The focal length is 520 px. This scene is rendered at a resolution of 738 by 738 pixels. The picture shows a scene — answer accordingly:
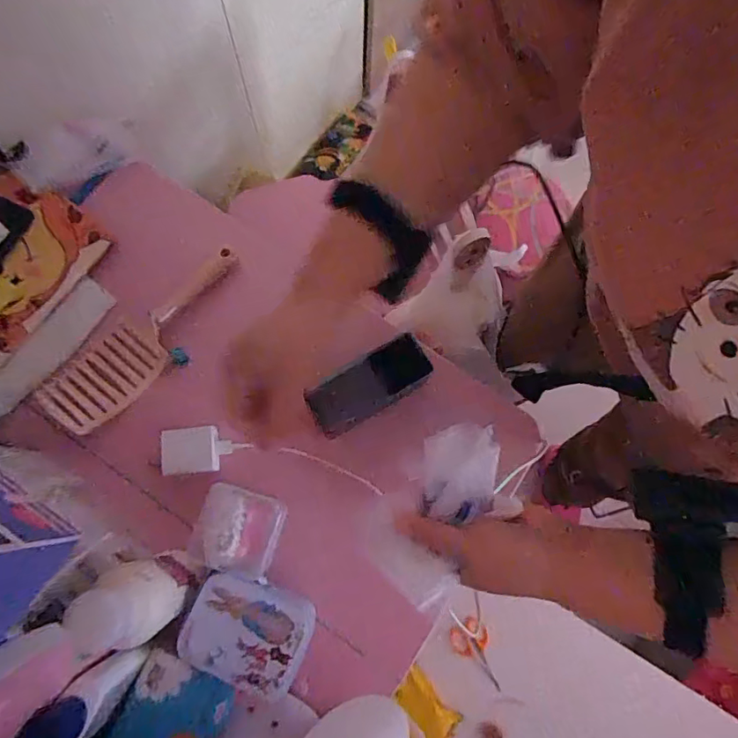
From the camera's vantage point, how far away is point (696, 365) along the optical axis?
0.746 feet

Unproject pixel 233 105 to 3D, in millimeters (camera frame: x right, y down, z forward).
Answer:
(-307, -598, 1183)

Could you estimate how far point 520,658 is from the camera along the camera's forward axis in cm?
76.7

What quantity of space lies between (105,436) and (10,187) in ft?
1.037

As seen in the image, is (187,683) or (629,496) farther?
(187,683)

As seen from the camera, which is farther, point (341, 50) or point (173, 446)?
point (341, 50)

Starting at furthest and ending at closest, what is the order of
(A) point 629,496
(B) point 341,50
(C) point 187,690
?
(B) point 341,50 → (C) point 187,690 → (A) point 629,496

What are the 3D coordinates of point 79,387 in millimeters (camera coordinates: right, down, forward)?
(-304, 20, 548)

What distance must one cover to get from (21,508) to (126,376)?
308 mm

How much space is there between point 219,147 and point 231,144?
3.4cm

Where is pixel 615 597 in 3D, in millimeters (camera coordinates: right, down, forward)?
(162, 151, 344)

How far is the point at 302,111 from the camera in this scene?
1.302 metres

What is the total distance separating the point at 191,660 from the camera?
45.5 cm

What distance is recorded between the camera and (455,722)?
70.3cm

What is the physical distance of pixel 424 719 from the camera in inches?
27.47

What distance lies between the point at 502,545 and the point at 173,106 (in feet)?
3.593

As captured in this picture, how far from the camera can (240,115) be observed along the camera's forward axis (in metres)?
1.223

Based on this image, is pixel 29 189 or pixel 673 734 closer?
pixel 29 189

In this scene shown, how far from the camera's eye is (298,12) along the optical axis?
108.5 centimetres

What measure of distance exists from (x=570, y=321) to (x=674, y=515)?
1.605 feet

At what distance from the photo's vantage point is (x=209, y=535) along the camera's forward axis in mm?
454

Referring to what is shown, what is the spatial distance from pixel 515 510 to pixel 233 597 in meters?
0.258

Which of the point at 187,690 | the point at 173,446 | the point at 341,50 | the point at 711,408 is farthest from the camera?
the point at 341,50
